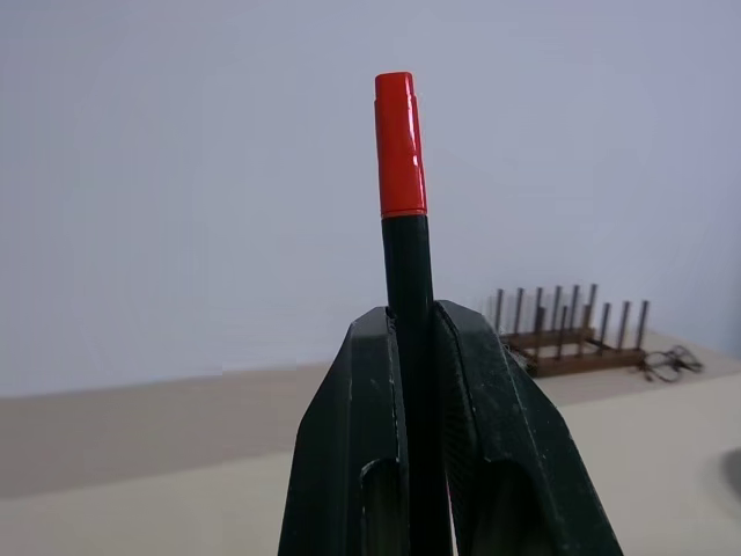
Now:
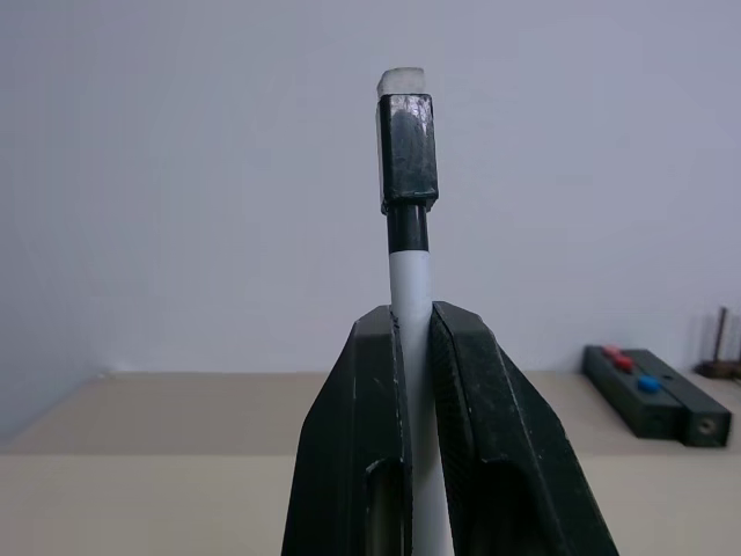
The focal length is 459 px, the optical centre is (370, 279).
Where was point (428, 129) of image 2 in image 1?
moved
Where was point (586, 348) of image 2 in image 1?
hidden
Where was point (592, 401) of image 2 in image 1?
hidden
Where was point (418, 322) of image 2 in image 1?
moved
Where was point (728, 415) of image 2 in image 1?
hidden
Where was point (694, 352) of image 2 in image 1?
hidden
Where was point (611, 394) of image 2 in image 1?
hidden
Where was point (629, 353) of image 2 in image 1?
hidden
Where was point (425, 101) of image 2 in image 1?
moved
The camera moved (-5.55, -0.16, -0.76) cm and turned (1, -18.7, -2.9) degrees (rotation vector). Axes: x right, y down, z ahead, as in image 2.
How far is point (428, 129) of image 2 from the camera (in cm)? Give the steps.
In image 1: it moved, so can't triangulate
Depth: about 10.1 cm
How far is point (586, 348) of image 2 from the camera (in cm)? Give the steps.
In image 1: hidden, so can't triangulate
Depth: about 63.3 cm
